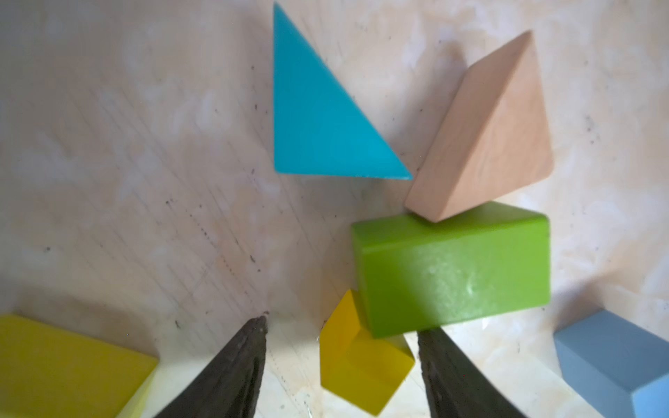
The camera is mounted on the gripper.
In this image, the farther of the teal wedge at pixel x=319, y=120 and the larger yellow block at pixel x=61, y=361 from the gripper's fingertips is the larger yellow block.
Of the small yellow cube at pixel x=361, y=361 and the green bar, the object with the larger distance to the gripper's fingertips is the green bar.
In this shot, the vertical image direction of the green bar with respect to the tan wedge at pixel x=485, y=137 is down.
The gripper backs away from the tan wedge at pixel x=485, y=137 by moving to the left.
